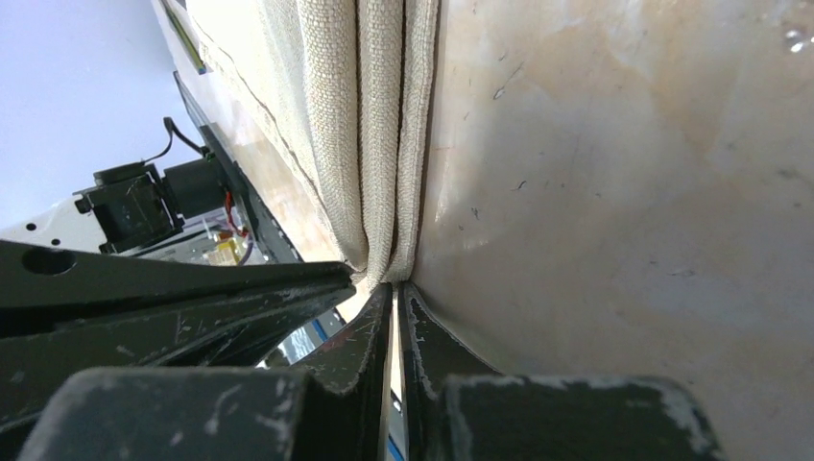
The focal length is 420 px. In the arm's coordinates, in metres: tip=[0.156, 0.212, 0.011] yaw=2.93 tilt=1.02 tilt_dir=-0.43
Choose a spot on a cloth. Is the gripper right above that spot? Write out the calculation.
Cloth: at (323, 62)
Spot straight below the gripper: (396, 290)
Gap right in the picture: about -0.002 m
Gap up in the picture: about 0.080 m
Picture right, in the arm's axes = (cos(yaw), sin(yaw)) = (cos(2.93), sin(2.93)) = (-0.978, 0.210)
Picture up, in the arm's axes = (-sin(yaw), cos(yaw)) = (-0.210, -0.978)
Move = gap right * picture right + gap up * picture up = -0.002 * (-0.978, 0.210) + 0.080 * (-0.210, -0.978) = (-0.015, -0.079) m
Goal = tip + move = (0.156, 0.212) + (-0.015, -0.079) = (0.141, 0.133) m
Distance to move = sqrt((-0.015)^2 + (-0.079)^2) = 0.080 m
Lined up (within 0.02 m)? 0.080 >= 0.02, so no
